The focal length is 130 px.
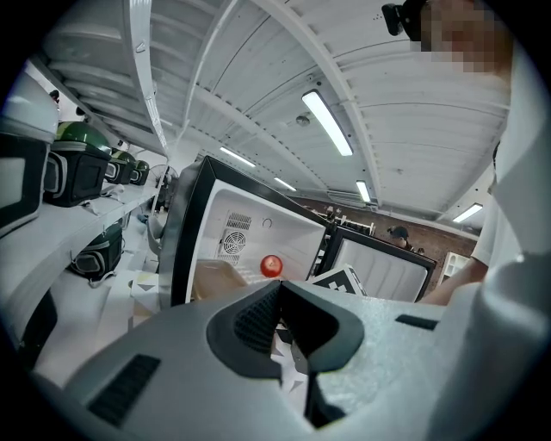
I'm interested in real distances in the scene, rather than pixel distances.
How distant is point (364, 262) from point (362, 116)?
2.019 m

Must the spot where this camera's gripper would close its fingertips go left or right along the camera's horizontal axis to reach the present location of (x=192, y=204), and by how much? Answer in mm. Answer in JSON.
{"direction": "left", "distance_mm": 107}

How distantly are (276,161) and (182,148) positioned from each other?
10.315 feet

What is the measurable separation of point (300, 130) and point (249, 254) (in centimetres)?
256.7

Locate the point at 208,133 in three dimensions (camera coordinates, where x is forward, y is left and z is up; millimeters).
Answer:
(3240, 2049, 2551)

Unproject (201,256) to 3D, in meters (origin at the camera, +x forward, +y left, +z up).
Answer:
(0.355, 0.231, -0.118)

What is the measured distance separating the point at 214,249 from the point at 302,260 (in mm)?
300

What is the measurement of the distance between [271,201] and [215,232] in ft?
0.792

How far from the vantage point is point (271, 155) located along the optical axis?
11.789 feet

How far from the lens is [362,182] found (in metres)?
2.485

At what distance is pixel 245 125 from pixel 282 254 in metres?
2.835

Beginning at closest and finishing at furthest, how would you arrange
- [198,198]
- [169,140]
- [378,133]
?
[198,198] < [378,133] < [169,140]

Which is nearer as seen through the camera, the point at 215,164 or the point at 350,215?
the point at 215,164

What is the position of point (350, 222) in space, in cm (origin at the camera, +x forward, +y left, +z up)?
(395.8, -244.4, -16.4)

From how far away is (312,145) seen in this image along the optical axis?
8.328 ft

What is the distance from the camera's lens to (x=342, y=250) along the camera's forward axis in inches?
14.84

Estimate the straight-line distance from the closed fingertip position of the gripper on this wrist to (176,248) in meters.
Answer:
0.140

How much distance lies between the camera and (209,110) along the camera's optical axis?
217.9 cm

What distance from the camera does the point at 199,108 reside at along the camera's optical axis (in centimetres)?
213.0

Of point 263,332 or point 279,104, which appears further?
point 279,104

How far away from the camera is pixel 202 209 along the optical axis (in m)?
0.147

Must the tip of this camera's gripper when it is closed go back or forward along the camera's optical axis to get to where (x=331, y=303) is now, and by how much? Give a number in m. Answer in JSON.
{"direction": "back", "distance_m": 0.044}

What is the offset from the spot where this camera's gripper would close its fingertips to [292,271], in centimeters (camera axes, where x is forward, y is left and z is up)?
(34.7, -4.9, -14.6)

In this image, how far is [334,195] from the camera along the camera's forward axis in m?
4.255

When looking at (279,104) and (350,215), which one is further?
(350,215)

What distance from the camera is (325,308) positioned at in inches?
2.44

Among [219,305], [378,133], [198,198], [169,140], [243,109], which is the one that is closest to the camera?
[219,305]
